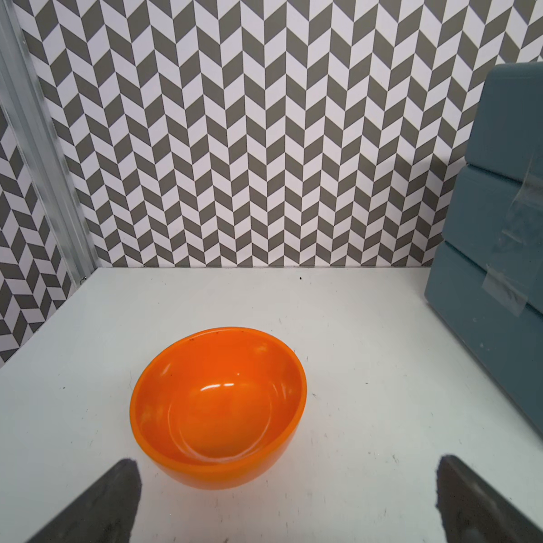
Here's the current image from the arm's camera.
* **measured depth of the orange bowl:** 26.5 centimeters.
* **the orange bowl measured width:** 11.7 centimeters.
